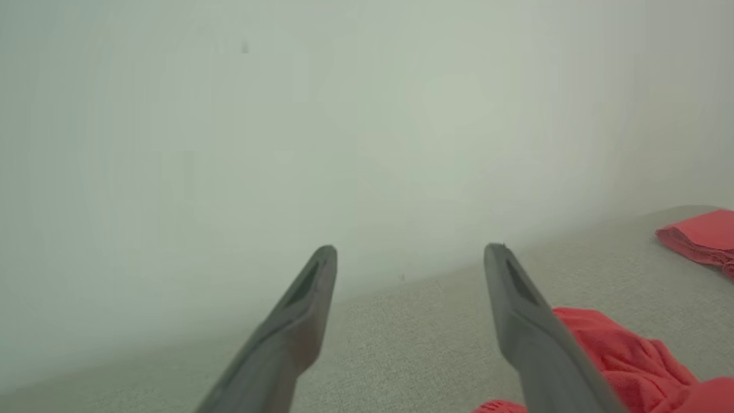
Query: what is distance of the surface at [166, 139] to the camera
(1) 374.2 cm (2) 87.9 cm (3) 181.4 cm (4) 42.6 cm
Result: 4
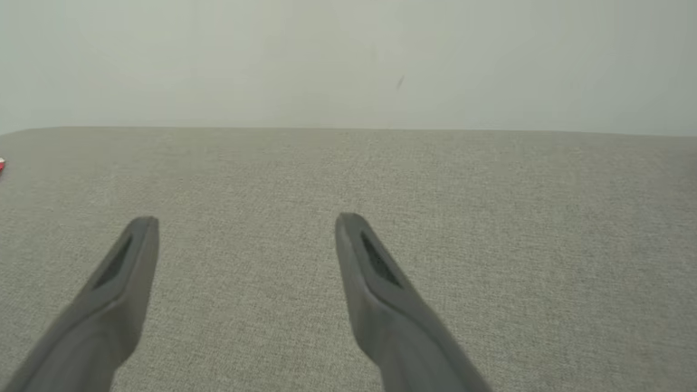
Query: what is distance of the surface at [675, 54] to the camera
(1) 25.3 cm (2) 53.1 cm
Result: 2
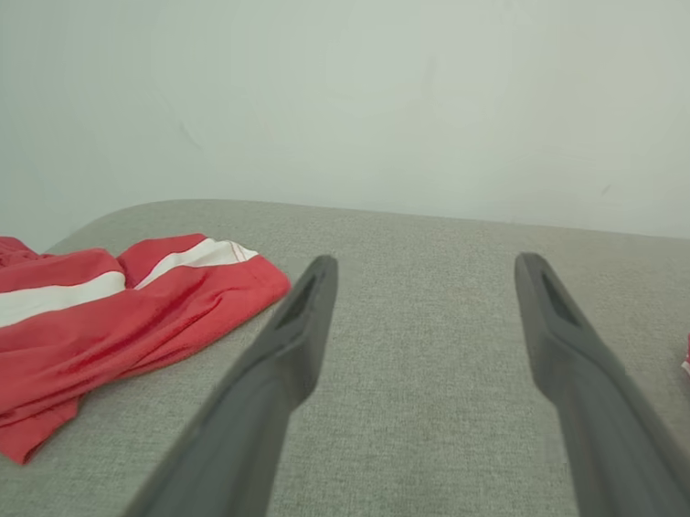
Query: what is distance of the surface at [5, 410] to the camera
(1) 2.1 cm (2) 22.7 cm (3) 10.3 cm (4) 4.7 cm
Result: 2
